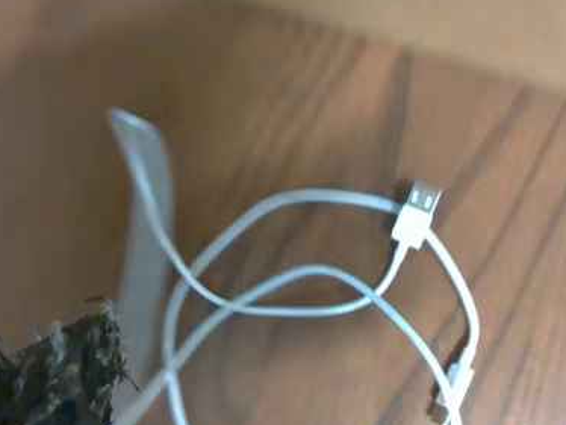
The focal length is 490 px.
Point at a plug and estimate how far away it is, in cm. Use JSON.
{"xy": [412, 223], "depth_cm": 20.7}
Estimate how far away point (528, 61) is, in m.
0.226
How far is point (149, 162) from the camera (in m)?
0.227
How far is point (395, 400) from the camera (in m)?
0.192
